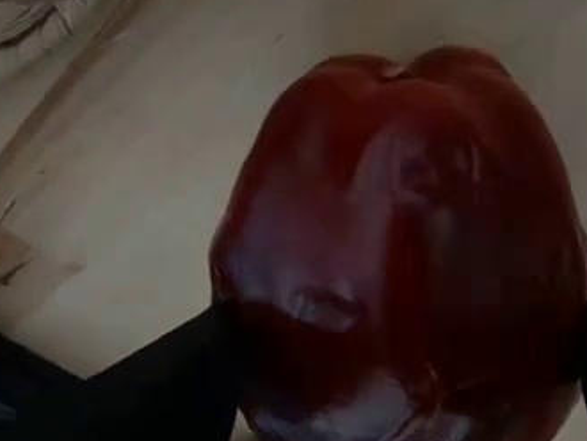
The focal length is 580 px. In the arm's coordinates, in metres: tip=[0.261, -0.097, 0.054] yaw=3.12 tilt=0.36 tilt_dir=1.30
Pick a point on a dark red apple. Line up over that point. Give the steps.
Dark red apple: pixel (401, 262)
Going straight down, the gripper lands at: (414, 331)
Gap right in the image ≈ -0.003 m
Gap up in the image ≈ 0.027 m
Image right, in the arm's axes = (cos(yaw), sin(yaw)) = (cos(3.12), sin(3.12)) = (-1.000, 0.022)
Image up, in the arm's axes = (-sin(yaw), cos(yaw)) = (-0.022, -1.000)
Move = gap right * image right + gap up * image up = -0.003 * (-1.000, 0.022) + 0.027 * (-0.022, -1.000) = (0.002, -0.027) m
Target = tip + move = (0.261, -0.097) + (0.002, -0.027) = (0.263, -0.124) m
Distance to move = sqrt(0.002^2 + (-0.027)^2) = 0.027 m
Lined up before the move (within 0.02 m)? 0.027 >= 0.02, so no
